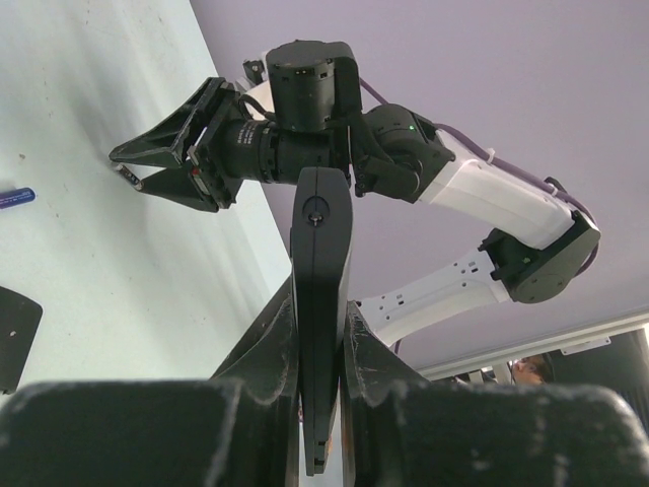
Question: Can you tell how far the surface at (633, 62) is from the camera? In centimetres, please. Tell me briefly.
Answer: In camera coordinates, the surface at (633, 62) has a depth of 70.2 cm.

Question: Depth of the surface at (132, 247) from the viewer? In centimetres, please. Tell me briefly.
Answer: The estimated depth of the surface at (132, 247) from the camera is 37.1 cm.

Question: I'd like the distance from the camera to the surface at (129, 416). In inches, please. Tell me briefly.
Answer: The surface at (129, 416) is at a depth of 1.4 in.

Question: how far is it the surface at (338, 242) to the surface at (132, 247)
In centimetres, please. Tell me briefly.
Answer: distance from the surface at (338, 242) to the surface at (132, 247) is roughly 34.5 cm

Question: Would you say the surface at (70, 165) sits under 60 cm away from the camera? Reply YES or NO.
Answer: YES

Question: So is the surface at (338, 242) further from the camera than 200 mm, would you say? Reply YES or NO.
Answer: NO

